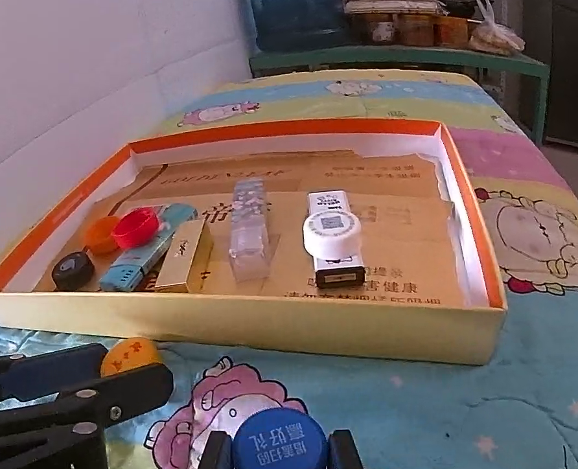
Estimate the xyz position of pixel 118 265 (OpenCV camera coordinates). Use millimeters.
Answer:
(-103, 15, 226)

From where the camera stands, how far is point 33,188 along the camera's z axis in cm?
36.2

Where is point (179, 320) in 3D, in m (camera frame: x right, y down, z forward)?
(-0.050, 0.038, 0.172)

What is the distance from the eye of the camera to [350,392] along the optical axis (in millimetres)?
147

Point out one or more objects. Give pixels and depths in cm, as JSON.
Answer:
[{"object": "blue bottle cap", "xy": [279, 455], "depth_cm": 10.3}]

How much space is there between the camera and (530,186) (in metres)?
0.283

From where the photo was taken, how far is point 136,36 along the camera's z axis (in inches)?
21.28

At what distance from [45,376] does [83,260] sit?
0.363 ft

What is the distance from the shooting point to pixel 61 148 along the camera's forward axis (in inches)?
15.90

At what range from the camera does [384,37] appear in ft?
3.294

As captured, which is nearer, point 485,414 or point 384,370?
point 485,414

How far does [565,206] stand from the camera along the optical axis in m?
0.255

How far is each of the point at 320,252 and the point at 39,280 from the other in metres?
0.211

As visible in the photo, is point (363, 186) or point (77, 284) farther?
point (363, 186)

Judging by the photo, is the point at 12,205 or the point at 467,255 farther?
the point at 12,205

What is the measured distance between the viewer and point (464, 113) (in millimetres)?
455

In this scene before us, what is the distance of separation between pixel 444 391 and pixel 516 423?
0.033 meters

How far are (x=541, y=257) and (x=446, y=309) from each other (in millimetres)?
119
